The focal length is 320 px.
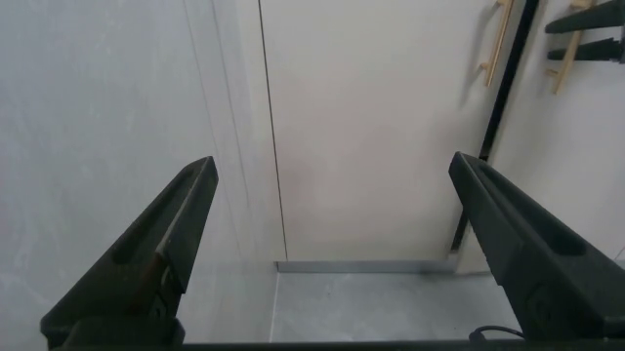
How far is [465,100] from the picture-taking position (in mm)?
629

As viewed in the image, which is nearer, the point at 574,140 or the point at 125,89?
the point at 125,89

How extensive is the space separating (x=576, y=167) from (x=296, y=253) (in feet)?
2.305

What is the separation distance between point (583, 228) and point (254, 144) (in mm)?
847

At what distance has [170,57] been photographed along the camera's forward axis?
1.047 feet

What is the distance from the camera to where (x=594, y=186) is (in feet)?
2.433

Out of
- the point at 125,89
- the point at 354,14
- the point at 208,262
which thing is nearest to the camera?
the point at 125,89

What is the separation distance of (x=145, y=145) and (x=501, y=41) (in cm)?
59.6

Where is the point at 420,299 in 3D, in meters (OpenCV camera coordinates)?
(0.288, 0.316, 0.836)

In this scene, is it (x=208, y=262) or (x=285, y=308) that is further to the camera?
(x=285, y=308)

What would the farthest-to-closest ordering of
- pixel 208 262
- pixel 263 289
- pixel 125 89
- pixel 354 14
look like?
pixel 263 289 → pixel 354 14 → pixel 208 262 → pixel 125 89

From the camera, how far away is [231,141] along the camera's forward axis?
0.504m

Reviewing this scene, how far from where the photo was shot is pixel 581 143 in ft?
2.211

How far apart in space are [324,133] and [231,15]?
0.278 m

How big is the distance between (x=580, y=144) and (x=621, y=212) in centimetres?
26.4

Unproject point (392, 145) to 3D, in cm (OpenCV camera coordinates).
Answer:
(17.4, -7.4, 68.5)

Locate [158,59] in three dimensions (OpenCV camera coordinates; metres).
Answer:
(-0.143, -0.113, 0.297)

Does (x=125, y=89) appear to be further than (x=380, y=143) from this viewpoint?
No

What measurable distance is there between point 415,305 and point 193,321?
63.8cm

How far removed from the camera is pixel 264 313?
27.95 inches

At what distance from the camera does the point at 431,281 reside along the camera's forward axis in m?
0.883

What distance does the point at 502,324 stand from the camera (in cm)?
77.4

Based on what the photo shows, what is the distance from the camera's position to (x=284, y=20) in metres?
0.541
